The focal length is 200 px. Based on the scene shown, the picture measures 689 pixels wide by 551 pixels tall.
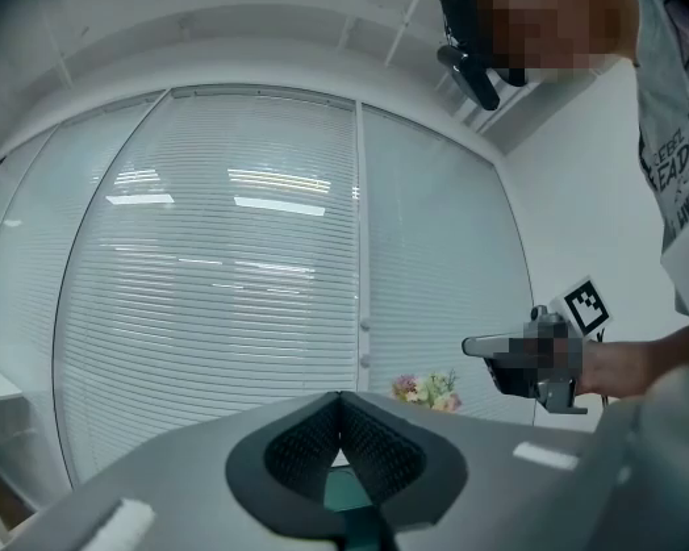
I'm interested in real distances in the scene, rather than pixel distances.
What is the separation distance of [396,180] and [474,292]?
60.4cm

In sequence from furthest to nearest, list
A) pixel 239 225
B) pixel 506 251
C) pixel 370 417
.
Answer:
pixel 506 251 > pixel 239 225 > pixel 370 417

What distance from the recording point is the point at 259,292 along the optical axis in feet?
1.77

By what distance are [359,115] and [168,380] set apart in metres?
1.40

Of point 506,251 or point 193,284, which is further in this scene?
point 506,251

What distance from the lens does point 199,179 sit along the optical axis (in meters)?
0.59

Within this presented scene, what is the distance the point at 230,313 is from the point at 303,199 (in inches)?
17.56

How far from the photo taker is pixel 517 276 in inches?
37.24

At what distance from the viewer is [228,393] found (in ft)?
1.41

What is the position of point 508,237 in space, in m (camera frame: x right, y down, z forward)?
(1.008, -0.259, 1.030)

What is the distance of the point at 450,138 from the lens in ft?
3.81

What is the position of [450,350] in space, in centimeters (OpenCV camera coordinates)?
(40.2, 27.6, 66.3)

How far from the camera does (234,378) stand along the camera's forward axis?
0.45 meters

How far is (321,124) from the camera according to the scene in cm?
84.2

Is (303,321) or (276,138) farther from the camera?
(276,138)

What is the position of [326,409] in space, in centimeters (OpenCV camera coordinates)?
(-0.9, 6.6, 8.4)

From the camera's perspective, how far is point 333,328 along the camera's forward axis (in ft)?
1.87

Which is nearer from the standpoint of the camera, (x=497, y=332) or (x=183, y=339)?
(x=183, y=339)

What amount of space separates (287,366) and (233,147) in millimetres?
829

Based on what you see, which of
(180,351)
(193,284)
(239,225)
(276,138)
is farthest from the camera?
(276,138)

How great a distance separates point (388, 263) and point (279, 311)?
0.40 meters

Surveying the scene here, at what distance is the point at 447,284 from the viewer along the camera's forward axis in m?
0.75

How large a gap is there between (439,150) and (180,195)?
4.428 ft
